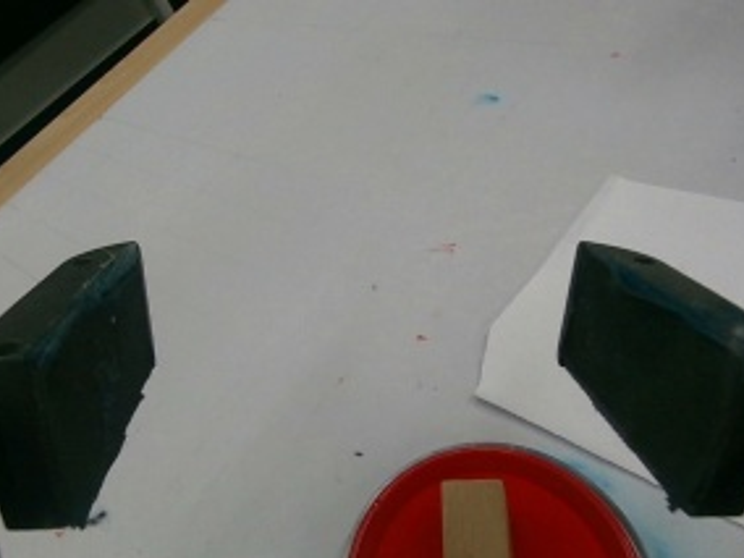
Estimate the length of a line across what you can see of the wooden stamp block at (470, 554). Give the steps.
Actual span ≈ 1.5 cm
Edge pixels: (442, 555), (508, 553)
Apparent span = √((508 − 442)² + (555 − 553)²) = 66 px
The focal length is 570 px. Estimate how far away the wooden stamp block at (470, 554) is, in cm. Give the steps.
Distance = focal length × actual span ÷ apparent span = 570 × 1.5 ÷ 66 = 13.0 cm
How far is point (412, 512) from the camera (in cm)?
16.4
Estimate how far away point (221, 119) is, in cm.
34.9
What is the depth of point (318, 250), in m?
0.256
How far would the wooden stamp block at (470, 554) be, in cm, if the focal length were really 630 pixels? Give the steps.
Distance = focal length × actual span ÷ apparent span = 630 × 1.5 ÷ 66 = 14.3 cm
